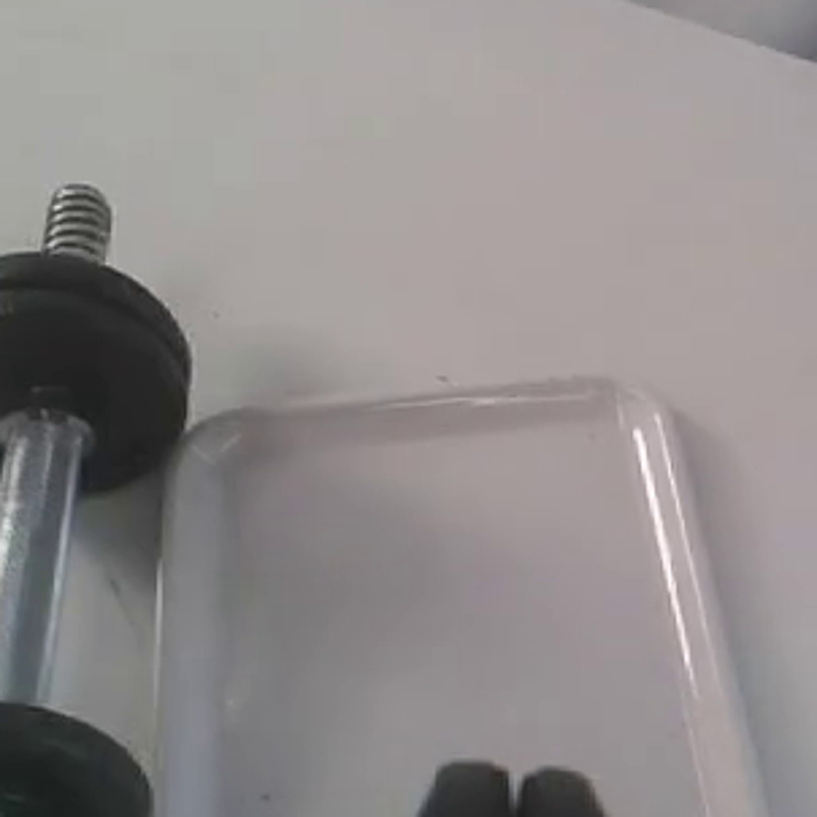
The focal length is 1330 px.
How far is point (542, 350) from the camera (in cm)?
56.6
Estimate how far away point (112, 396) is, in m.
0.477
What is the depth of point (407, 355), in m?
0.568
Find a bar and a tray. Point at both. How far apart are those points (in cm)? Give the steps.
Bar: at (17, 599), depth ≈ 43.6 cm
Tray: at (693, 599), depth ≈ 49.0 cm
Gap in the image plane ≈ 22.8 cm
Depth gap = 49.0 − 43.6 = 5.4 cm
Distance = √(gap in the image plane² + depth gap²) = √(22.8² + 5.4²) = 23.4 cm
